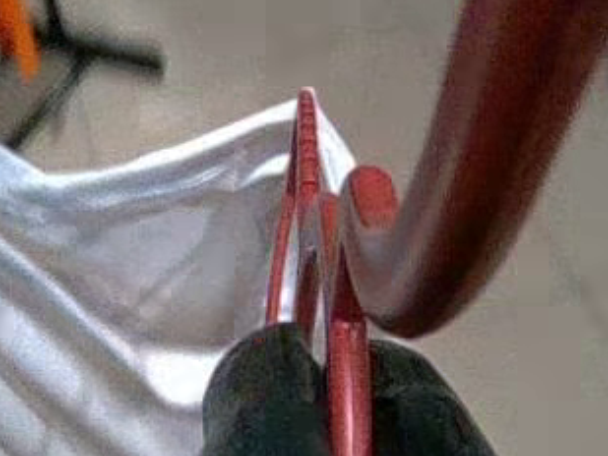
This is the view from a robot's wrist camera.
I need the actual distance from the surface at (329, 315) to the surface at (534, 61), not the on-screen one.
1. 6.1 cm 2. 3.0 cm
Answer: 2.
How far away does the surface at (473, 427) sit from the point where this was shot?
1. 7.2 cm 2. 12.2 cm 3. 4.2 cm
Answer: 1.
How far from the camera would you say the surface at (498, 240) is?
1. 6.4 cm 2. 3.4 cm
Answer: 1.
